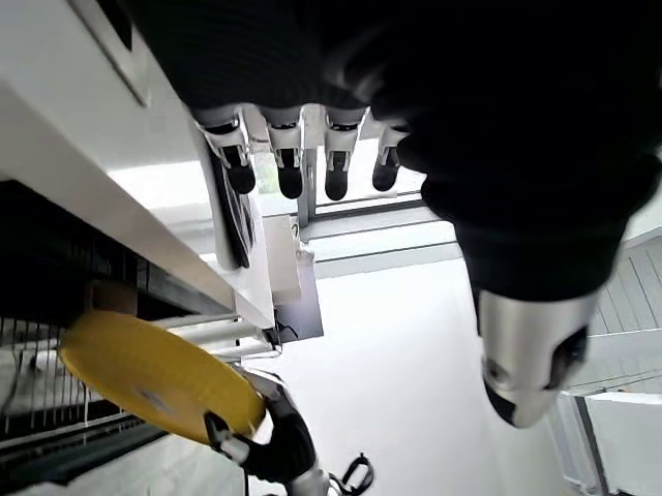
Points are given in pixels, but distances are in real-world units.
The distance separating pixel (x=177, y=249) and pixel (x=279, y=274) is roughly 79 centimetres.
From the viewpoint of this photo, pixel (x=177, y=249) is 25 centimetres away.
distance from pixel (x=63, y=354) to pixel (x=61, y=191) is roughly 20 centimetres
